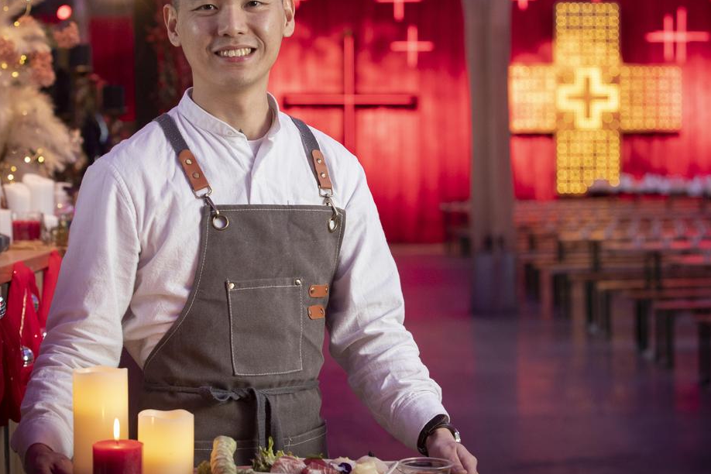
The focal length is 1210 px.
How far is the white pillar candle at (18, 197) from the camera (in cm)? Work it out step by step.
Opposite edges: (17, 182), (17, 216)
True span: about 9.9 cm
Apparent span = 216 - 182 = 34 px
Depth = focal length * true span / apparent span = 1210 * 9.9 / 34 = 352.3 cm
